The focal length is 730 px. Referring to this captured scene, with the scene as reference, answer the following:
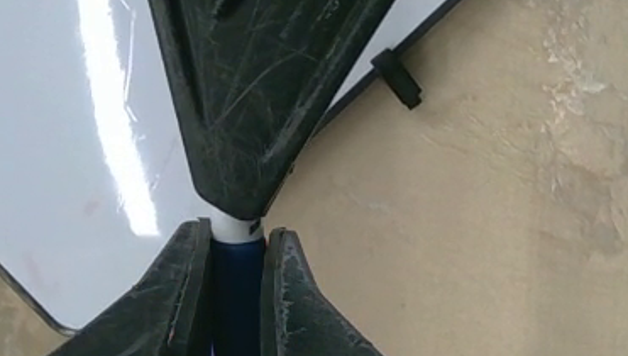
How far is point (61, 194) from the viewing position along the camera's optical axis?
431 mm

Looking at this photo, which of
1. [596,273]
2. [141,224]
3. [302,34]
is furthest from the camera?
[141,224]

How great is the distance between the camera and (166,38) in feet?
0.385

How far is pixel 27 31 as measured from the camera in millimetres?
408

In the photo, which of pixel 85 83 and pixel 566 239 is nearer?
pixel 566 239

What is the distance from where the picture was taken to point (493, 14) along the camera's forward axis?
415mm

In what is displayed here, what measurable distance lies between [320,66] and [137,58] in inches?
12.33

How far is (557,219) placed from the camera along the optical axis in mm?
383

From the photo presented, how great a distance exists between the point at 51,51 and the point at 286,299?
1.156 feet

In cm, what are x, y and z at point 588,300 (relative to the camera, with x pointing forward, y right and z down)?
(37.0, 13.5, 6.0)

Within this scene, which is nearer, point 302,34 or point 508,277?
point 302,34

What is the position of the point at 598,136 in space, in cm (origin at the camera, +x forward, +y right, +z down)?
(38.1, 14.7, -2.2)

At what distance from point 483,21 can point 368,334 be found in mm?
189

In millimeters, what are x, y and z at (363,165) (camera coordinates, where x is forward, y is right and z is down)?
(431, 28, -8)

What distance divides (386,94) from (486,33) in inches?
2.63

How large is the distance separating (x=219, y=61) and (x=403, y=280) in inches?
12.10

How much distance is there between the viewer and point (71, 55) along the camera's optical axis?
0.410m

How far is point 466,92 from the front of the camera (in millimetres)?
414

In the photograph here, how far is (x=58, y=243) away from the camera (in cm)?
43.8

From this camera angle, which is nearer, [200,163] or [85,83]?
[200,163]

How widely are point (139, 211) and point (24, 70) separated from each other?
10.6cm

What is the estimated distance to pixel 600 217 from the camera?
14.74 inches

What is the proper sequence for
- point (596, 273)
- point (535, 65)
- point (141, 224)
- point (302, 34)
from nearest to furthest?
point (302, 34), point (596, 273), point (535, 65), point (141, 224)
